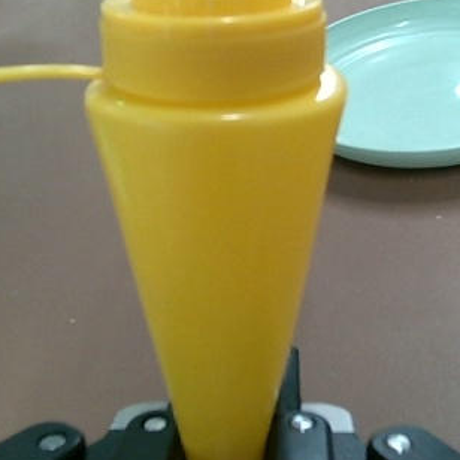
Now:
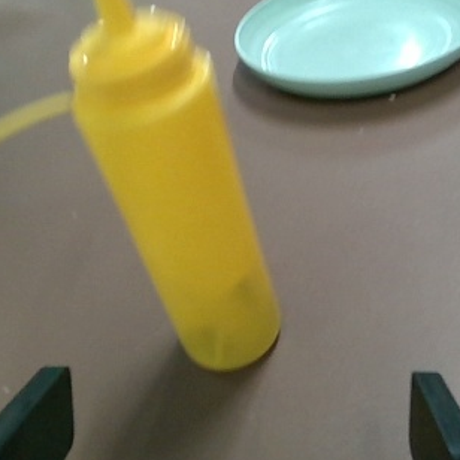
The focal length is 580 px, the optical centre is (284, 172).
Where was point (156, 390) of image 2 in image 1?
out of view
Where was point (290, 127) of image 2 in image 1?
[345, 206]
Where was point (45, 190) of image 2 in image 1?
[40, 279]
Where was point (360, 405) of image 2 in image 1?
out of view
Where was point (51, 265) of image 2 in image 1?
[38, 397]
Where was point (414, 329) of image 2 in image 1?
out of view
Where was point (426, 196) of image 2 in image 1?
out of view
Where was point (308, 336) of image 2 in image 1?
out of view
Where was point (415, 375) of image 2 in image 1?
on the gripper
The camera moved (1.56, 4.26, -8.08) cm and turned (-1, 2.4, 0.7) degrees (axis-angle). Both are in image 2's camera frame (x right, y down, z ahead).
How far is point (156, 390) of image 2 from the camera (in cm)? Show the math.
Match in image 1: out of view, so can't triangulate
Depth ≈ 25.3 cm
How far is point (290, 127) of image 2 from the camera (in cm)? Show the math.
Match in image 1: (345, 206)
Lens distortion: small
Without the rotation = (345, 206) rotated by (1, -2.4, -0.7) degrees = (321, 195)
Shift in y = 195 − 127 = 68 px
Pixels from centre = 195 − 172 = 23 px
Depth = (focal length × move down − pixels from centre × move ahead) / shift = (580 × 4.26 − 23 × (-8.08)) / 68 = (2470.8 − (-185.84)) / 68 = 2656.64 / 68 = 39.1 cm
